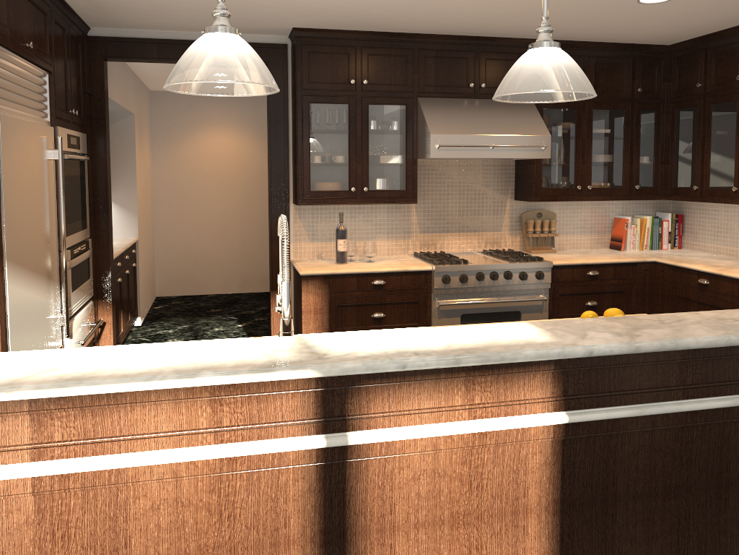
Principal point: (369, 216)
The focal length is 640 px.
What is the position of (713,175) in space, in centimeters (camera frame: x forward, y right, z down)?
(475, 256, -31)

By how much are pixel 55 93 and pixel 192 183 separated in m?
4.57

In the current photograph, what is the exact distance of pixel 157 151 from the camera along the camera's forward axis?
799 cm

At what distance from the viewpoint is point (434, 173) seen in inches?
201

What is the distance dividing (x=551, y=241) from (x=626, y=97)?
129cm

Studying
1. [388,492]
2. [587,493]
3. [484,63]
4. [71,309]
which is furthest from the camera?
[484,63]

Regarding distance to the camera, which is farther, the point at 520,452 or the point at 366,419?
the point at 520,452

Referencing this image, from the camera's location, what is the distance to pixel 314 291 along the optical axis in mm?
4349

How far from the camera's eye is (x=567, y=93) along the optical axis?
82.7 inches

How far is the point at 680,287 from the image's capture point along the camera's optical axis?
15.3ft

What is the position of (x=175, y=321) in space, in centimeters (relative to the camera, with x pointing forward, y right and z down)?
(678, -206, 110)

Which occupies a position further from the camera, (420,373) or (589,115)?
(589,115)

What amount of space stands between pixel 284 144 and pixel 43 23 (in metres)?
1.86

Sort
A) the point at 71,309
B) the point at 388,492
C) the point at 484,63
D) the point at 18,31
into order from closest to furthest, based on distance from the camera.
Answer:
1. the point at 388,492
2. the point at 18,31
3. the point at 71,309
4. the point at 484,63

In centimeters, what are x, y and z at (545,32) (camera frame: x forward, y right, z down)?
(197, 54, -57)

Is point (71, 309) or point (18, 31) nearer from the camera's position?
point (18, 31)

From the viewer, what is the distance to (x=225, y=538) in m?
1.60

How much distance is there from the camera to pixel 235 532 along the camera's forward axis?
161 cm

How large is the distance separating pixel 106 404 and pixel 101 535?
327 millimetres

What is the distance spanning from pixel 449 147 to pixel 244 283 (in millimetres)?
4633

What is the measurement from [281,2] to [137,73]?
3.29 m

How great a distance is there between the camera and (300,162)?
4.57 m

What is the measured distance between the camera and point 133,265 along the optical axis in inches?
247
